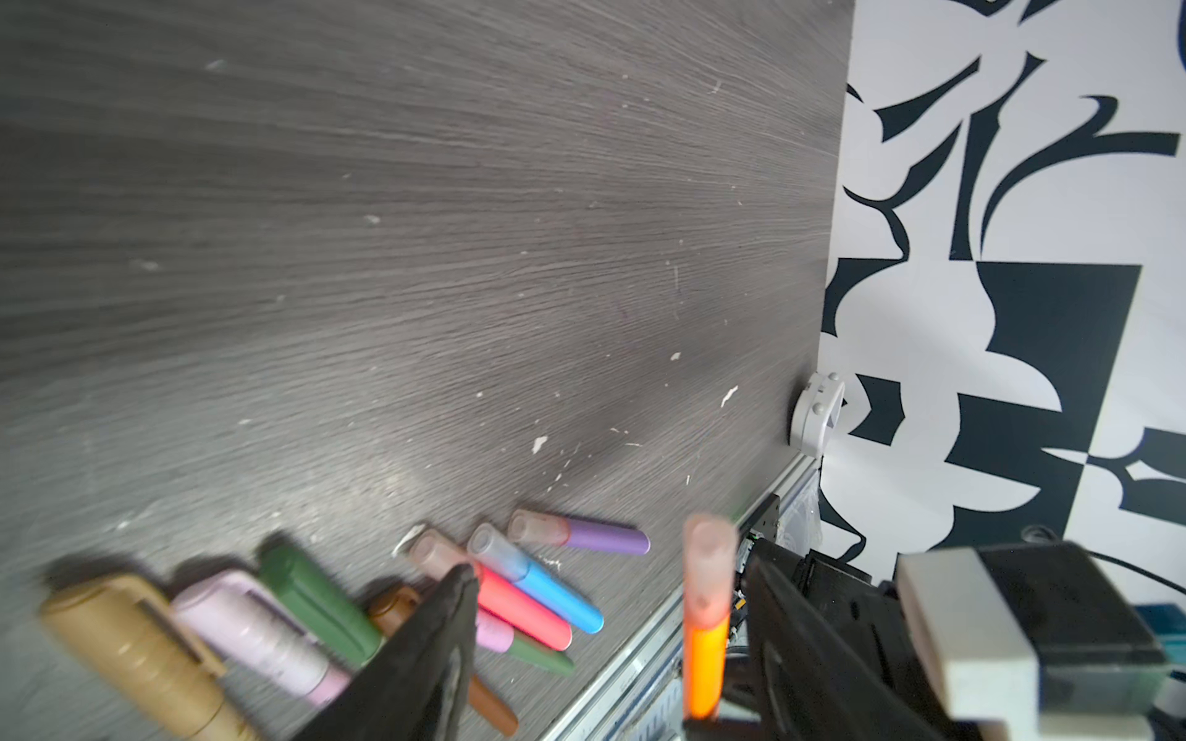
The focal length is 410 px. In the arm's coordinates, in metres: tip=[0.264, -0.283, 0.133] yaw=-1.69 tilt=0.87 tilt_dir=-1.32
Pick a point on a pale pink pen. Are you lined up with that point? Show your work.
Pale pink pen: at (228, 606)
Spot straight below the gripper: (387, 447)
Error right in the picture ≈ -0.054 m
Error up in the picture ≈ -0.030 m
Picture right, in the arm's axes = (cos(yaw), sin(yaw)) = (cos(-1.69), sin(-1.69)) = (-0.119, -0.993)
Picture up, in the arm's axes = (-sin(yaw), cos(yaw)) = (0.993, -0.119)
Move = error right · picture right + error up · picture up = -0.054 · (-0.119, -0.993) + (-0.030) · (0.993, -0.119) = (-0.023, 0.057) m
New position = tip + move = (0.264, -0.283) + (-0.023, 0.057) = (0.241, -0.226) m
Distance to move = √((-0.023)² + 0.057²) = 0.061 m
Lined up (within 0.02 m)? 0.061 ≥ 0.02, so no
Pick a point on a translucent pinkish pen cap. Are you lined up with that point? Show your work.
Translucent pinkish pen cap: at (434, 551)
Spot straight below the gripper: (387, 447)
Error right in the picture ≈ 0.012 m
Error up in the picture ≈ -0.046 m
Picture right, in the arm's axes = (cos(yaw), sin(yaw)) = (cos(-1.69), sin(-1.69)) = (-0.119, -0.993)
Picture up, in the arm's axes = (-sin(yaw), cos(yaw)) = (0.993, -0.119)
Move = error right · picture right + error up · picture up = 0.012 · (-0.119, -0.993) + (-0.046) · (0.993, -0.119) = (-0.047, -0.006) m
New position = tip + move = (0.264, -0.283) + (-0.047, -0.006) = (0.217, -0.289) m
Distance to move = √((-0.047)² + (-0.006)²) = 0.047 m
Lined up (within 0.02 m)? 0.047 ≥ 0.02, so no
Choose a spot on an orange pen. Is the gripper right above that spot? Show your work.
Orange pen: at (702, 677)
Spot straight below the gripper: (387, 447)
Error right in the picture ≈ 0.062 m
Error up in the picture ≈ -0.075 m
Picture right, in the arm's axes = (cos(yaw), sin(yaw)) = (cos(-1.69), sin(-1.69)) = (-0.119, -0.993)
Picture up, in the arm's axes = (-sin(yaw), cos(yaw)) = (0.993, -0.119)
Move = error right · picture right + error up · picture up = 0.062 · (-0.119, -0.993) + (-0.075) · (0.993, -0.119) = (-0.082, -0.053) m
New position = tip + move = (0.264, -0.283) + (-0.082, -0.053) = (0.182, -0.336) m
Distance to move = √((-0.082)² + (-0.053)²) = 0.098 m
Lined up (within 0.02 m)? 0.098 ≥ 0.02, so no
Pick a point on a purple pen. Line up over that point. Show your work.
Purple pen: at (533, 528)
Spot straight below the gripper: (387, 447)
Error right in the picture ≈ 0.066 m
Error up in the picture ≈ -0.062 m
Picture right, in the arm's axes = (cos(yaw), sin(yaw)) = (cos(-1.69), sin(-1.69)) = (-0.119, -0.993)
Picture up, in the arm's axes = (-sin(yaw), cos(yaw)) = (0.993, -0.119)
Move = error right · picture right + error up · picture up = 0.066 · (-0.119, -0.993) + (-0.062) · (0.993, -0.119) = (-0.069, -0.058) m
New position = tip + move = (0.264, -0.283) + (-0.069, -0.058) = (0.195, -0.341) m
Distance to move = √((-0.069)² + (-0.058)²) = 0.090 m
Lined up to begin with (within 0.02 m)? 0.090 ≥ 0.02, so no
